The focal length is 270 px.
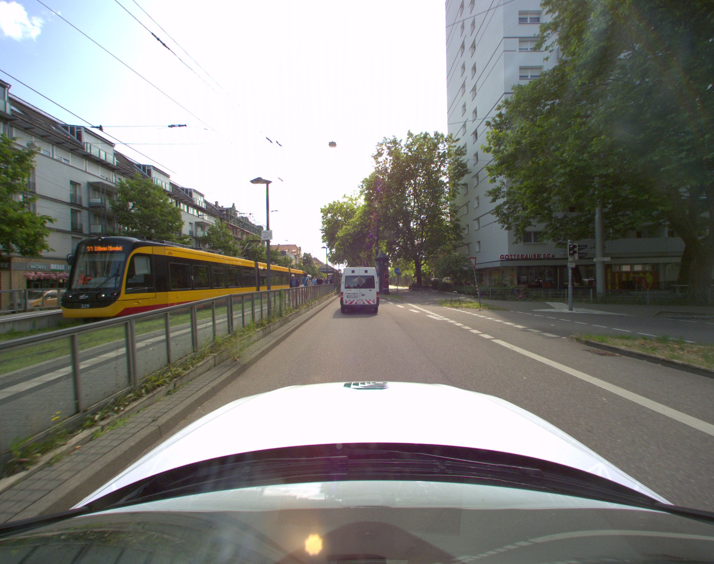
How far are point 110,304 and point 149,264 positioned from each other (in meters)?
2.04

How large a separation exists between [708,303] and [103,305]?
93.7 feet

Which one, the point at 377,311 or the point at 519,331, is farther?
the point at 377,311

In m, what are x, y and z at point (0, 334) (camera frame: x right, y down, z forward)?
(-11.43, 1.67, 8.45)

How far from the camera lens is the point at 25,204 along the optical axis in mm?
18964

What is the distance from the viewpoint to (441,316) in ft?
38.8

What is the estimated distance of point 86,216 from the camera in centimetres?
2790

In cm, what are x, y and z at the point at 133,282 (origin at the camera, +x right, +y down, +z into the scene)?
(-910, 8, 1064)

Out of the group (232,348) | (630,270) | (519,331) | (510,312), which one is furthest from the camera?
(630,270)

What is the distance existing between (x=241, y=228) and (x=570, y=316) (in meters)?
62.7

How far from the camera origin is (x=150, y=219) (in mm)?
28172

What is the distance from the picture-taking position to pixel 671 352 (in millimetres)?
5026

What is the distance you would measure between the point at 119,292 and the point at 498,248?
1207 inches

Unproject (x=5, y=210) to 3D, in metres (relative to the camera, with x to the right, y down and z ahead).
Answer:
(-20.51, -3.98, 15.38)

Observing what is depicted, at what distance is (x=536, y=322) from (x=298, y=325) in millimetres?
8658

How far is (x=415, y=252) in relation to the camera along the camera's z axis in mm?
33883

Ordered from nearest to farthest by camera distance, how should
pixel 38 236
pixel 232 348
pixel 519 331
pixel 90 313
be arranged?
1. pixel 232 348
2. pixel 519 331
3. pixel 90 313
4. pixel 38 236

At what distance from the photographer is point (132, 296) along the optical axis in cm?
1029

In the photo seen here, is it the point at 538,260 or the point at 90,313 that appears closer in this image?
the point at 90,313

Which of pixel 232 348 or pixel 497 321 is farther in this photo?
pixel 497 321

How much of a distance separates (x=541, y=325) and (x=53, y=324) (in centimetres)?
1759

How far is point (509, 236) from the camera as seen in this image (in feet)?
88.1

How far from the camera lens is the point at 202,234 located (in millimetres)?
46814
